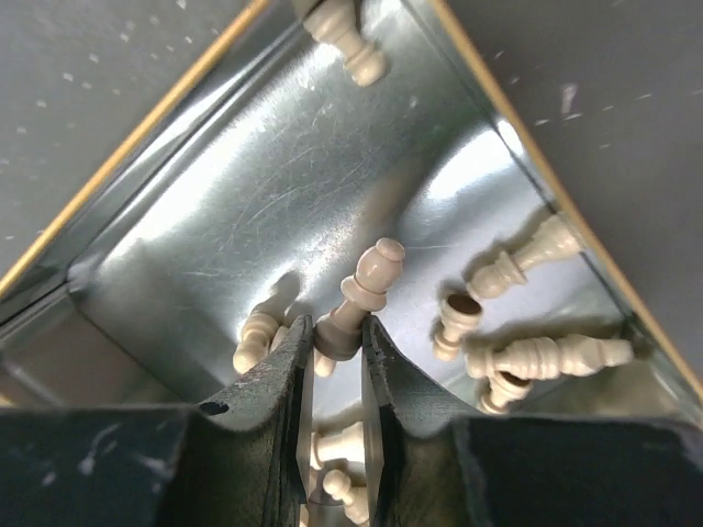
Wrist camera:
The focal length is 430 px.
**Question:** Compare pixel column 436, row 468 with pixel column 293, row 66: which one is closer to the camera? Use a full sentence.
**Answer:** Of pixel column 436, row 468 and pixel column 293, row 66, nearest the camera position is pixel column 436, row 468.

**Question:** Compare pixel column 482, row 76 with pixel column 692, row 286: which one is closer to the camera? Use a full sentence.
**Answer:** Of pixel column 482, row 76 and pixel column 692, row 286, nearest the camera position is pixel column 482, row 76.

**Question:** What is the direct line distance between pixel column 436, row 468 and pixel column 482, row 76? No need to be exact. Use a full sentence.
**Answer:** distance from pixel column 436, row 468 to pixel column 482, row 76 is roughly 0.09 m

**Question:** How much distance separates the camera from pixel column 163, row 200? No need to be exact. Use a full sentence.
**Answer:** As far as I can tell, pixel column 163, row 200 is 0.17 m from the camera.

